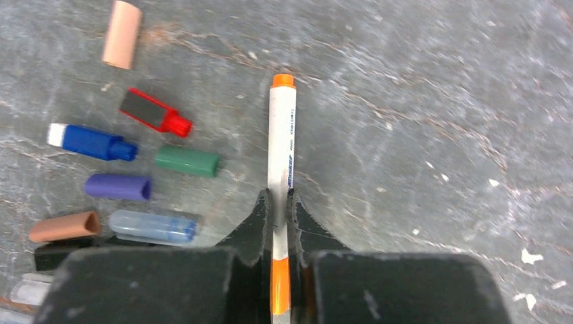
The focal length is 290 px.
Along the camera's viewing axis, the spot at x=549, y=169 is 154 mm out.
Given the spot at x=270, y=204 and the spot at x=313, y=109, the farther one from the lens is the spot at x=313, y=109.
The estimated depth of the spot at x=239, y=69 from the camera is 151 mm.
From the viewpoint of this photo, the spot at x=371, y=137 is 153 mm away.
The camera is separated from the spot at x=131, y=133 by 154 mm.
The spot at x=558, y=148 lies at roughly 153 mm from the camera.
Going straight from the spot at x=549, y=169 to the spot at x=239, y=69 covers 172 mm.
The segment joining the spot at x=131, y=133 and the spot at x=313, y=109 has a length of 97 mm.
